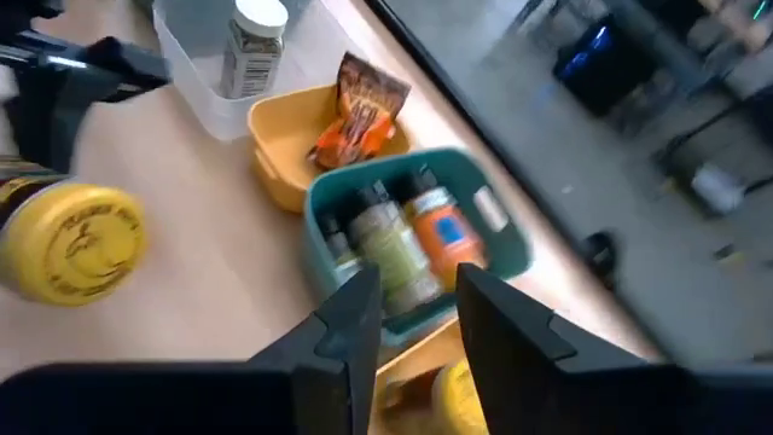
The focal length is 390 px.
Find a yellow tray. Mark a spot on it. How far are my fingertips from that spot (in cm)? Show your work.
Where the fingertips would meet: at (422, 285), depth ≈ 10.9 cm
Yellow tray: at (288, 120), depth ≈ 39.5 cm
Forward = object depth - fingertip depth = 39.5 - 10.9 = 28.6 cm
Right of the fingertips ≈ -10.8 cm
Down from the fingertips ≈ -11.8 cm
Straight-line distance = sqrt(forward^2 + right^2 + down^2) = sqrt(28.6^2 + (-10.8)^2 + (-11.8)^2) = 32.8 cm
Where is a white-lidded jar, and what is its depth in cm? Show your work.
Position in the image: (259, 22)
Edge pixels: (226, 45), (282, 52)
Apparent size = sqrt((282 - 226)^2 + (52 - 45)^2) = 56 px
Physical size ≈ 5.2 cm
Distance from the camera = focal length * physical size / apparent size = 390 * 5.2 / 56 = 36.2 cm
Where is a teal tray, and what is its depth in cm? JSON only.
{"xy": [460, 175], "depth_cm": 42.1}
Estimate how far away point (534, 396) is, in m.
0.065
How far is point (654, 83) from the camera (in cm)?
268.6
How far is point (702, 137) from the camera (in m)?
2.890
